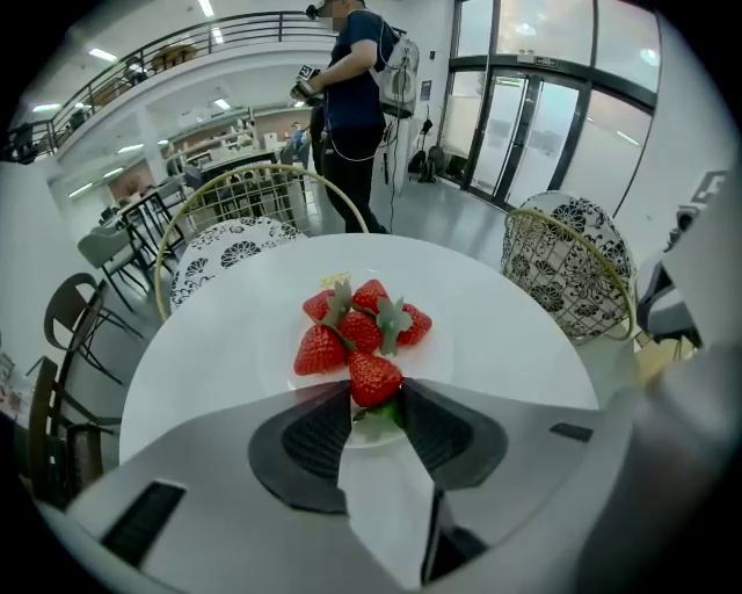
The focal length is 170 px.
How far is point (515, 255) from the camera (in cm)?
44.0
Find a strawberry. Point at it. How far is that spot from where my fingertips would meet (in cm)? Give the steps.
Where the fingertips would meet: pixel (385, 377), depth: about 11.0 cm
Strawberry: pixel (375, 376), depth: about 10.6 cm
Forward = object depth - fingertip depth = 10.6 - 11.0 = -0.4 cm
Right of the fingertips: about -0.7 cm
Down from the fingertips: about -0.2 cm
Total distance = sqrt(forward^2 + right^2 + down^2) = sqrt((-0.4)^2 + (-0.7)^2 + (-0.2)^2) = 0.8 cm
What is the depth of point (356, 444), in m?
0.089
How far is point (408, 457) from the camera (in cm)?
8.6
